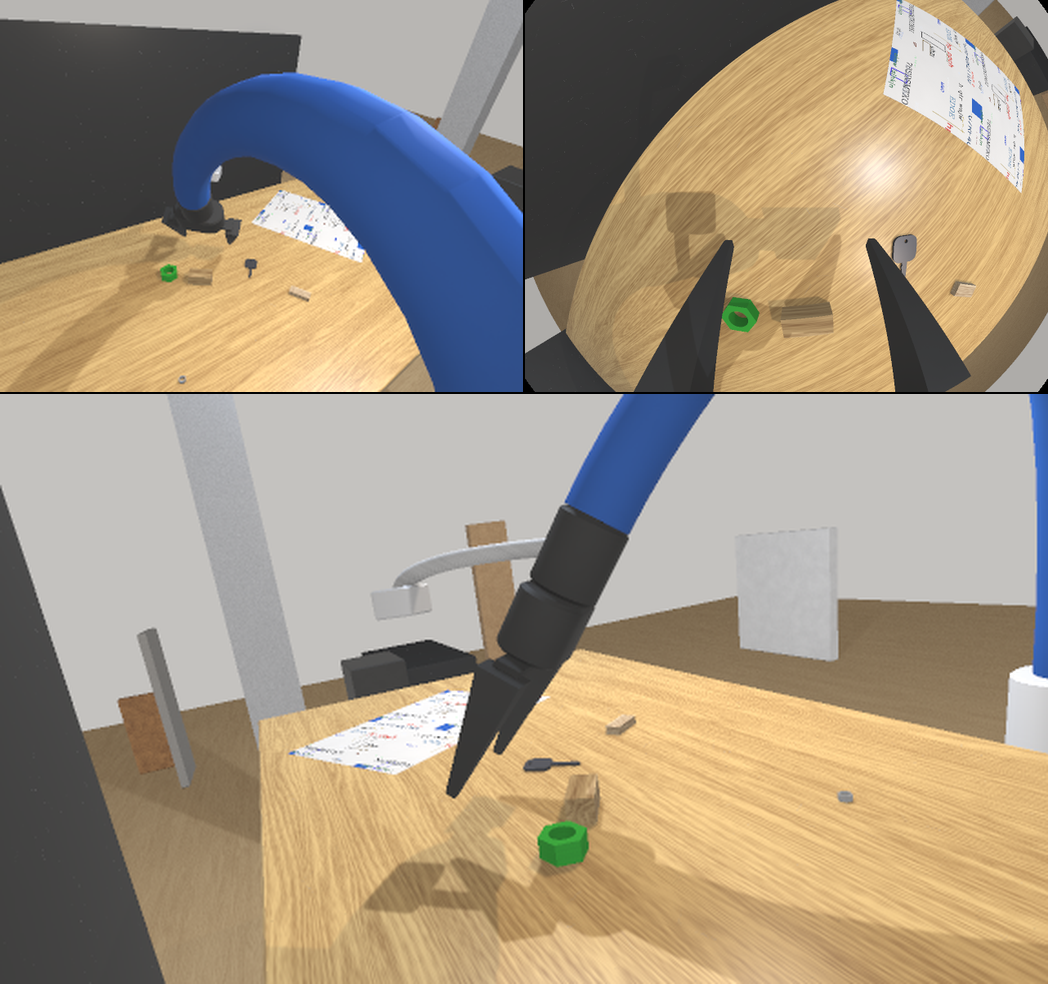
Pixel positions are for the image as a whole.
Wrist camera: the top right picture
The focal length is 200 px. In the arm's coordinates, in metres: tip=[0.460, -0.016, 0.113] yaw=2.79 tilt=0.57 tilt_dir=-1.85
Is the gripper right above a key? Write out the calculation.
Key: pixel (904, 250)
Going straight down, the gripper lands at: (800, 232)
Offset right in the image ≈ 0.103 m
Offset up in the image ≈ -0.021 m
Image right, in the arm's axes = (cos(yaw), sin(yaw)) = (cos(2.79), sin(2.79)) = (-0.939, 0.344)
Image up, in the arm's axes = (-sin(yaw), cos(yaw)) = (-0.344, -0.939)
Move = offset right × image right + offset up × image up = 0.103 × (-0.939, 0.344) + (-0.021) × (-0.344, -0.939) = (-0.089, 0.055) m
Target = tip + move = (0.460, -0.016) + (-0.089, 0.055) = (0.371, 0.039) m
Length of the move = √((-0.089)² + 0.055²) = 0.105 m
Lined up (within 0.02 m)? 0.105 ≥ 0.02, so no
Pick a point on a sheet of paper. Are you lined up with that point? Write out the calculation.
Sheet of paper: pixel (956, 88)
Going straight down, the gripper lands at: (800, 232)
Offset right in the image ≈ 0.203 m
Offset up in the image ≈ 0.168 m
Image right, in the arm's axes = (cos(yaw), sin(yaw)) = (cos(2.79), sin(2.79)) = (-0.939, 0.344)
Image up, in the arm's axes = (-sin(yaw), cos(yaw)) = (-0.344, -0.939)
Move = offset right × image right + offset up × image up = 0.203 × (-0.939, 0.344) + 0.168 × (-0.344, -0.939) = (-0.248, -0.088) m
Target = tip + move = (0.460, -0.016) + (-0.248, -0.088) = (0.212, -0.104) m
Length of the move = √((-0.248)² + (-0.088)²) = 0.263 m
Lined up (within 0.02 m)? 0.263 ≥ 0.02, so no
